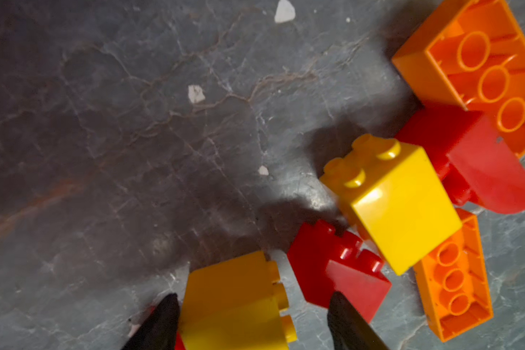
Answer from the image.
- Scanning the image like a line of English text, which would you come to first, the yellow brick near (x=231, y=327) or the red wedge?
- the yellow brick
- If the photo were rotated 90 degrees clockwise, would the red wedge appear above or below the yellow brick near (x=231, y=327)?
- below
